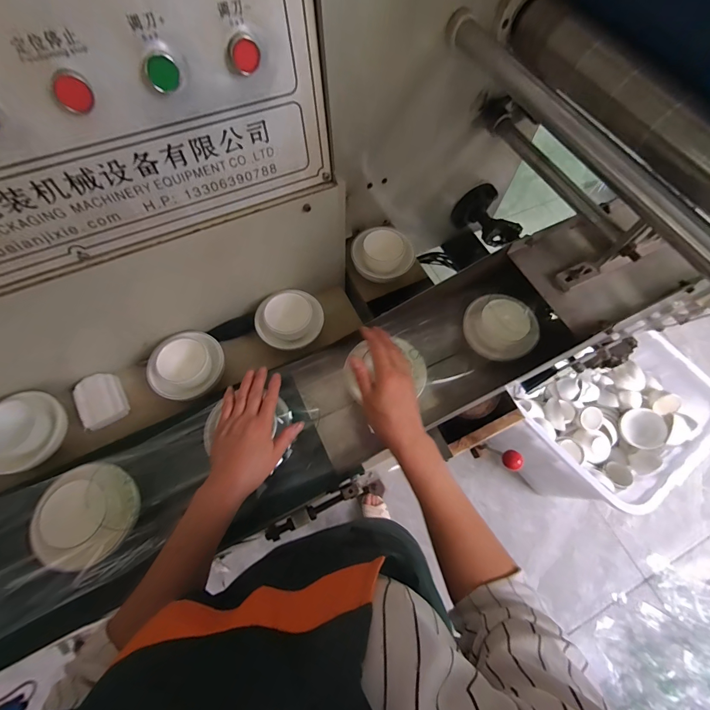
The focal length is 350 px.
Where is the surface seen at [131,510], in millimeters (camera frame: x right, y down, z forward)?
(-267, 186, 412)

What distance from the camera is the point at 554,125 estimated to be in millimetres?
384

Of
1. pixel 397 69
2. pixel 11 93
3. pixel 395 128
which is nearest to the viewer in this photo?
pixel 11 93

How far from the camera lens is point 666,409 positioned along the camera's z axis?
3.480 ft

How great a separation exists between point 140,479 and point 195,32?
485 millimetres

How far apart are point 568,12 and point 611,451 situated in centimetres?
106.8

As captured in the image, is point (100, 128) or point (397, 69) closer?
point (100, 128)

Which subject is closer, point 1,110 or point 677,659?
point 1,110

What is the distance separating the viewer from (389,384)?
0.393m

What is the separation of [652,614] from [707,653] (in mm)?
144

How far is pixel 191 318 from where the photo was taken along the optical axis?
1.978 ft

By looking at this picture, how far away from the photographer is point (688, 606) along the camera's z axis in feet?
3.655

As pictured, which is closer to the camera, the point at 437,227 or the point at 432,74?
the point at 432,74

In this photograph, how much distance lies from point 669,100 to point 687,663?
1.546m

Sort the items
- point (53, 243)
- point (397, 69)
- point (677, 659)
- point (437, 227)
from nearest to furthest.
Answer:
point (53, 243), point (397, 69), point (437, 227), point (677, 659)

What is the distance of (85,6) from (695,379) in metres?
1.484

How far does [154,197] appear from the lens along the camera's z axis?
0.387 m

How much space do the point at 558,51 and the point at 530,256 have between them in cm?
24.3

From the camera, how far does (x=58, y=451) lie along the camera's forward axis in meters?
0.502

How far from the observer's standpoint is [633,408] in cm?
105.6

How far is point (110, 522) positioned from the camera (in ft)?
1.312

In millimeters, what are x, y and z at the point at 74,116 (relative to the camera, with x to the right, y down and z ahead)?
(-246, -209, 304)

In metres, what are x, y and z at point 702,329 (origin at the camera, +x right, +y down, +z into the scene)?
(1.542, -0.115, 1.534)
